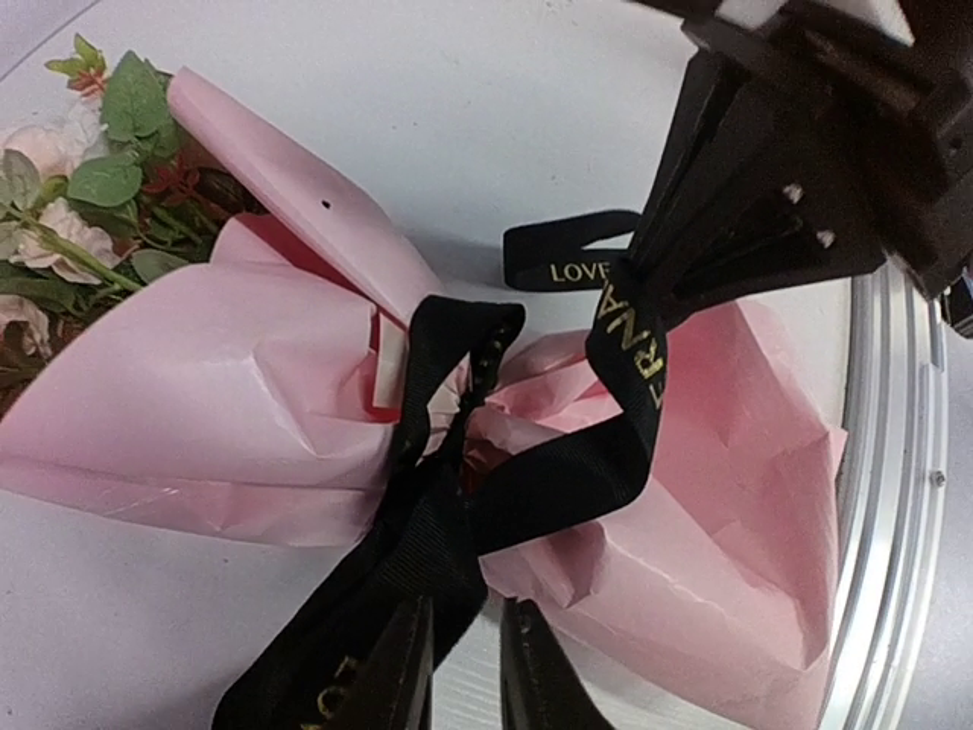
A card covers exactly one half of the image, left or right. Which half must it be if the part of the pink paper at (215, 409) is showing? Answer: right
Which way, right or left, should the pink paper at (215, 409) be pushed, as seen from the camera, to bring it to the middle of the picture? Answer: right
